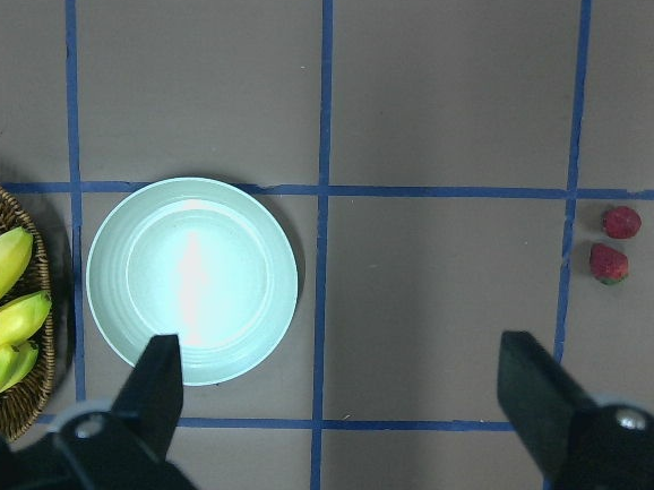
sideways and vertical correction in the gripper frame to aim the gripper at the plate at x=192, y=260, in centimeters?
12.4 centimeters left; 7.6 centimeters down
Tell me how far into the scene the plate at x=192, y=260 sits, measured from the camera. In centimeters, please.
about 51.3 centimeters
